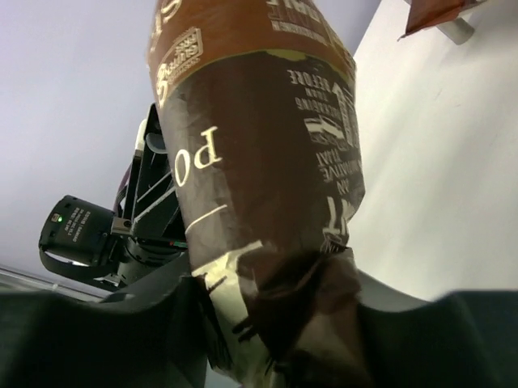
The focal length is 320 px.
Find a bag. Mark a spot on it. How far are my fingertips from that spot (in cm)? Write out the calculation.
Where the fingertips would meet: at (258, 238), depth ≈ 14.9 cm
Bag: at (252, 76), depth ≈ 8.3 cm
Ahead = object depth - fingertip depth = 8.3 - 14.9 = -6.6 cm
Right of the fingertips ≈ -0.1 cm
Down from the fingertips ≈ -5.1 cm
Distance = √(ahead² + right² + down²) = √((-6.6)² + (-0.1)² + (-5.1)²) = 8.3 cm
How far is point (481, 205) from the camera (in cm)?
29.5
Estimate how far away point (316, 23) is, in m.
0.095
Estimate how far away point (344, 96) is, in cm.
9.8
